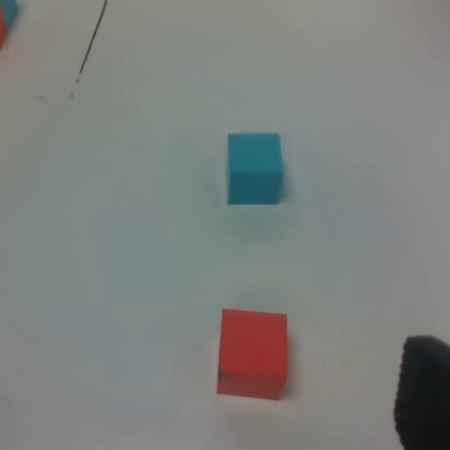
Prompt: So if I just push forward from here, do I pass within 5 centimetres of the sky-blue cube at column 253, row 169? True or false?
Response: False

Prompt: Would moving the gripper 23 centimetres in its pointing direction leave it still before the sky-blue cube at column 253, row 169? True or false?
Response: True

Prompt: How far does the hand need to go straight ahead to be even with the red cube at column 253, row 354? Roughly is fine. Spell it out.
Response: Eighteen centimetres

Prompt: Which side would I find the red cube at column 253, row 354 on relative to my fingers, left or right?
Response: Right

